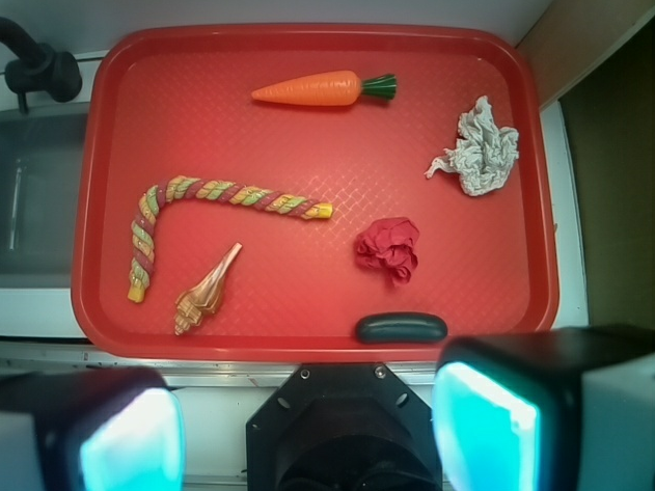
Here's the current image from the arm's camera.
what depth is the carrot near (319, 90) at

about 297 mm

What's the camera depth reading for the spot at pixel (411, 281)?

about 290 mm

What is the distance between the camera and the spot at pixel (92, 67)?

about 303 mm

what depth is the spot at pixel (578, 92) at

about 314 mm

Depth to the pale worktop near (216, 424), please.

about 273 mm

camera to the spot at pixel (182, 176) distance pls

about 286 mm

